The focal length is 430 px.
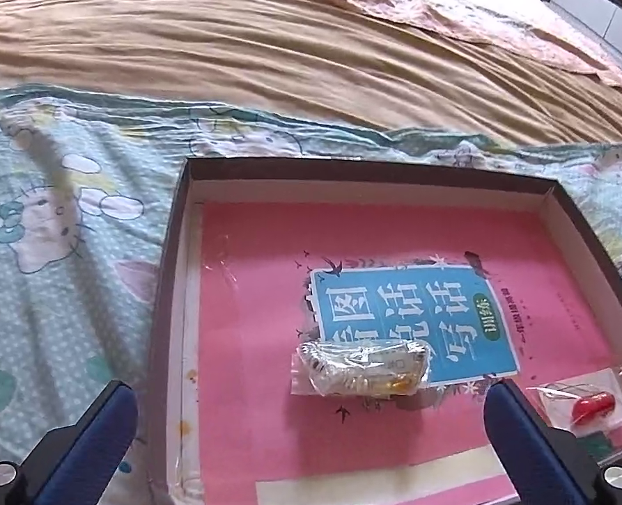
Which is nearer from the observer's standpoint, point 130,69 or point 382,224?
point 382,224

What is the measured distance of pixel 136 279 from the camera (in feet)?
0.770

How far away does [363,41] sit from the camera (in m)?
0.528

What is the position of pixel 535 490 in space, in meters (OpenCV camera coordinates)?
(0.050, 0.052, 0.075)

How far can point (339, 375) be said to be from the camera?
19.6 centimetres

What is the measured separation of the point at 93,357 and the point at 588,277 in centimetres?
34.3

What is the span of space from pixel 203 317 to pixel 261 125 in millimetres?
194

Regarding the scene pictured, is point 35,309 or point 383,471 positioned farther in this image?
point 35,309

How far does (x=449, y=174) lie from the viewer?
30.6 centimetres

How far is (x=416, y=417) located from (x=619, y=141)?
550mm

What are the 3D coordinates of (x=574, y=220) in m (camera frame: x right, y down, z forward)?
(0.213, -0.028, 0.300)

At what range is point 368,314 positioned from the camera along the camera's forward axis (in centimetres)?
24.5

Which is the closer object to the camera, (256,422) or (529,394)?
(256,422)

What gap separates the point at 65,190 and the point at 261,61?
27.9cm

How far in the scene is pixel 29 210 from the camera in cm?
26.9

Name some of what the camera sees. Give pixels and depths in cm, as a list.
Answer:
- tan sheet (238, 28): 50.5 cm
- dark shallow box (608, 271): 26.5 cm

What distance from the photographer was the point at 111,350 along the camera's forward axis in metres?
0.206

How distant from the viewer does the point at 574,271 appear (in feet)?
0.974
